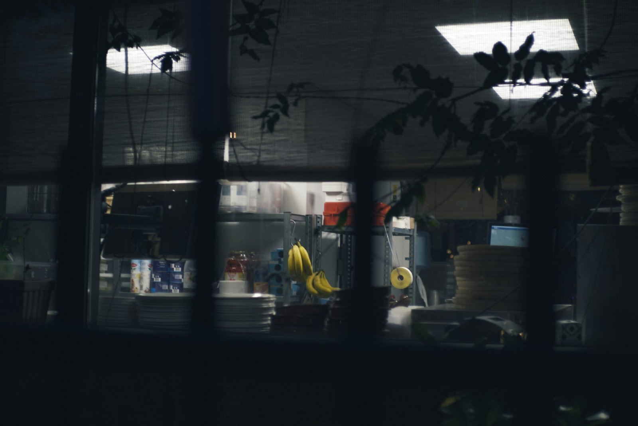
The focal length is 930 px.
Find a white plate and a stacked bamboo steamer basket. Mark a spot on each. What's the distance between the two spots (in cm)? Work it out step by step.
White plate: at (245, 296), depth ≈ 401.5 cm
Stacked bamboo steamer basket: at (491, 277), depth ≈ 389.1 cm
Difference across the image ≈ 104.6 cm
Depth difference = 401.5 − 389.1 = 12.4 cm
Total distance = √(difference across the image² + depth difference²) = √(104.6² + 12.4²) = 105.3 cm
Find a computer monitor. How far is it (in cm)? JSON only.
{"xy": [152, 229], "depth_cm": 433.4}
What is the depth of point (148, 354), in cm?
363.5
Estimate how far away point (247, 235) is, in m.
4.215
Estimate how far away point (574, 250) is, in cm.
379.5
